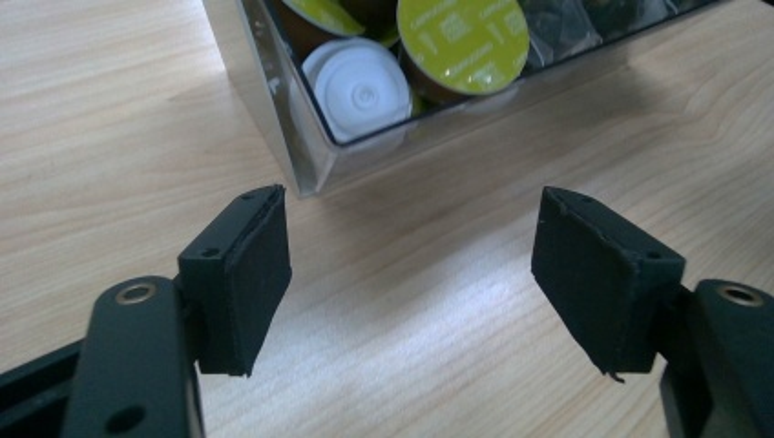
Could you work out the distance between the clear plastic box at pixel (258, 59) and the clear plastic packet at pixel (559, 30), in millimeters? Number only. 149
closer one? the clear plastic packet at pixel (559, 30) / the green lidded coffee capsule green lidded coffee capsule
